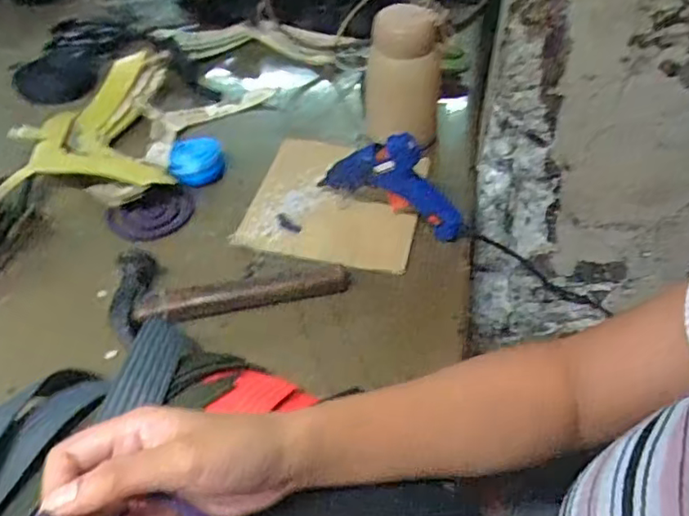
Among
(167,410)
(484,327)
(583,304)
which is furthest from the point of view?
(484,327)

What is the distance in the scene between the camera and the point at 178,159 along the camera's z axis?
0.59m

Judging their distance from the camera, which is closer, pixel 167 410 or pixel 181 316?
pixel 167 410

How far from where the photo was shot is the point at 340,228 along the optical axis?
1.810 ft

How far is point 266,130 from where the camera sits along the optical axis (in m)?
0.68

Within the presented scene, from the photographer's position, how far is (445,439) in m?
0.35

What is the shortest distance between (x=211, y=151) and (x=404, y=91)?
0.20 metres

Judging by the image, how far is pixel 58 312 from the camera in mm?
532

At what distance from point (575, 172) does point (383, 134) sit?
254 millimetres

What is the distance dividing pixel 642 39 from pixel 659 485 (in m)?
0.28

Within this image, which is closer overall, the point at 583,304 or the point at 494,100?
the point at 494,100

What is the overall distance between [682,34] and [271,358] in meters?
0.36

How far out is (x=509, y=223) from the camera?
0.58m

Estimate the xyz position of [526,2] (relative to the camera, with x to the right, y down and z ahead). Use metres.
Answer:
(0.120, -0.168, 0.383)

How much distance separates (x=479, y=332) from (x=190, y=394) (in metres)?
0.36

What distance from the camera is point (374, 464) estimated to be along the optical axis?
1.111 ft

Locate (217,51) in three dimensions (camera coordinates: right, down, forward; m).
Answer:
(-0.164, -0.268, 0.778)

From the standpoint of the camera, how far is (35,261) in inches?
20.99

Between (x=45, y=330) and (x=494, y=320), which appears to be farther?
(x=494, y=320)

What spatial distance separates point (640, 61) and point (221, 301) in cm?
35.4

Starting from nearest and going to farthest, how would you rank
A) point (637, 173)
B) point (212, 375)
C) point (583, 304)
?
point (212, 375) < point (637, 173) < point (583, 304)

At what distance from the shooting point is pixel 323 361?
1.504ft

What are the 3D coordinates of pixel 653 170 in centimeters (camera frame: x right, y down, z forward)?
(24.0, -6.8, 44.7)
